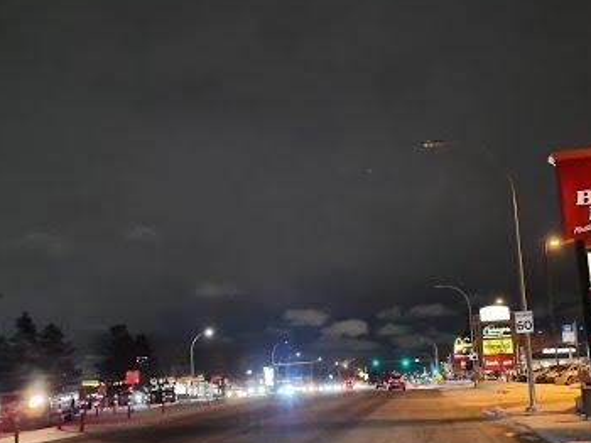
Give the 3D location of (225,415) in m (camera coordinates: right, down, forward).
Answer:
(-4.06, 11.24, 37.64)

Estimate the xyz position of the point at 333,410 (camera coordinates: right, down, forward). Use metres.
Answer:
(2.20, 10.87, 37.24)

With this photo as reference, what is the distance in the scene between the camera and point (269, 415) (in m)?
34.6

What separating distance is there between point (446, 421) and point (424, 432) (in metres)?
4.37

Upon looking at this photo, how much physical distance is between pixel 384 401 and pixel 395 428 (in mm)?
25128

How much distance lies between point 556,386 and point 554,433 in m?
42.7

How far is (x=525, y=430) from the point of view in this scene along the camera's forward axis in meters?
19.7

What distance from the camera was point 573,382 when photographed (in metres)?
55.3

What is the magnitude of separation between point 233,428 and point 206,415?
14.3m

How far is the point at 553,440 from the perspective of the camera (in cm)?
1612

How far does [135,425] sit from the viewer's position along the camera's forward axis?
31.2 meters

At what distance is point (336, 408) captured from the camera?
39.0 metres

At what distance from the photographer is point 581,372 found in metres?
55.2

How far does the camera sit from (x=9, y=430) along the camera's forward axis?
1195 inches

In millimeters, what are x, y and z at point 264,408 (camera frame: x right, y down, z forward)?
(-2122, 12740, 44162)

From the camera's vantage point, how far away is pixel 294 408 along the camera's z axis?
42.6m
